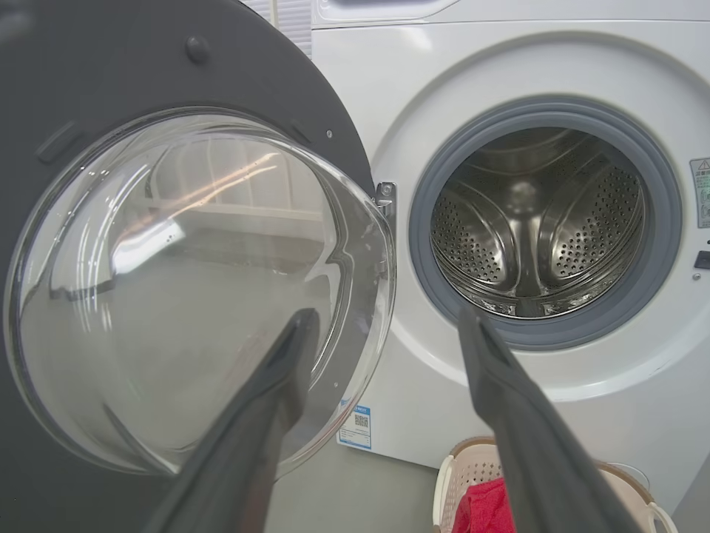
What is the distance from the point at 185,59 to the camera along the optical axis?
222 millimetres

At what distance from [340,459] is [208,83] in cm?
64.8

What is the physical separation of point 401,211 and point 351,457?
1.560 ft

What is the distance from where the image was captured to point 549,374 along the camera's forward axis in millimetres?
520

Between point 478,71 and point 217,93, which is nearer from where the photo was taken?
point 217,93

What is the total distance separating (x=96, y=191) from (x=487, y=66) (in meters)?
0.413

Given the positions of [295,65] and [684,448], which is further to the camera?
[684,448]

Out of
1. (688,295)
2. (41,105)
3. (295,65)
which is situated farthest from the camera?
(688,295)

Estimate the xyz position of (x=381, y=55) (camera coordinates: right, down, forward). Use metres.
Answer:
(0.033, -0.261, 0.449)

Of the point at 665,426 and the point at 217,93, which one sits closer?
the point at 217,93

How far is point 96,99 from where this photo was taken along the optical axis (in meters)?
0.194

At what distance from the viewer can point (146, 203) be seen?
0.723 ft

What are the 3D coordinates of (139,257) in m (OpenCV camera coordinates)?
(-0.127, -0.005, 0.223)

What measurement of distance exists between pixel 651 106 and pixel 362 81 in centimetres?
33.2

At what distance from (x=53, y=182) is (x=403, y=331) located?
0.496 meters

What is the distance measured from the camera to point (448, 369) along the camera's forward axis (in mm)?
575

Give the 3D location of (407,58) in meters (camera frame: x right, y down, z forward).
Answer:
(0.064, -0.253, 0.440)

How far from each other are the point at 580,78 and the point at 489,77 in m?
0.099

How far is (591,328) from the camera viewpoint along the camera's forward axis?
47.3 cm

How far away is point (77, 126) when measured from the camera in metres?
0.191

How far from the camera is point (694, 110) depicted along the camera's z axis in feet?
1.112

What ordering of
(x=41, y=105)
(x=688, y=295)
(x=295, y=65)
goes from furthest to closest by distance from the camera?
(x=688, y=295), (x=295, y=65), (x=41, y=105)

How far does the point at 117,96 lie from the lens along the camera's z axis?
0.201 metres
